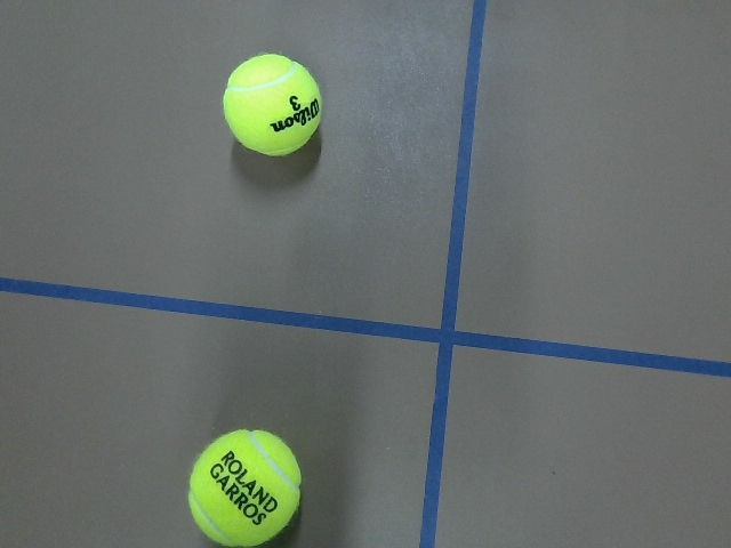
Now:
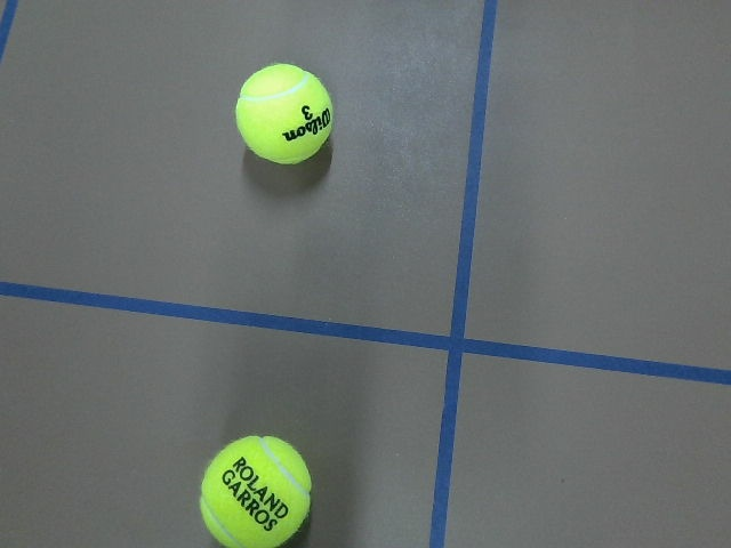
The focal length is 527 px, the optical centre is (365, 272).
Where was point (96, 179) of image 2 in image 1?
[83, 172]
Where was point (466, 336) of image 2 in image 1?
[457, 328]
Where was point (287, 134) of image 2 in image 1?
[275, 124]
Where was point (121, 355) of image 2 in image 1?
[109, 350]
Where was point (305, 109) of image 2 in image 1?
[293, 99]
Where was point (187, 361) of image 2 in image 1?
[176, 355]
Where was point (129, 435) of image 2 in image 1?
[118, 430]
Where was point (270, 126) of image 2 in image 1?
[257, 116]
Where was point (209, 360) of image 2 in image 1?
[198, 354]
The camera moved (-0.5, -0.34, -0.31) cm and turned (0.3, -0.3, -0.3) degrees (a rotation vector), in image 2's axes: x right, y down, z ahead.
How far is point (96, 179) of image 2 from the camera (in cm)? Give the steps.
In image 1: (83, 172)
Lens distortion: small
Corrected for the turn = (83, 172) rotated by (-0.3, 0.3, 0.3) degrees = (87, 174)
Shift in x = 87 - 96 = -9 px, too small to triangulate
Depth by eye: about 41.7 cm
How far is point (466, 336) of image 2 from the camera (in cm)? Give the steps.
In image 1: (457, 328)
Lens distortion: small
Corrected for the turn = (457, 328) rotated by (-0.3, 0.3, 0.3) degrees = (460, 331)
Shift in x = 460 - 466 = -6 px, too small to triangulate
Depth by eye: about 38.6 cm
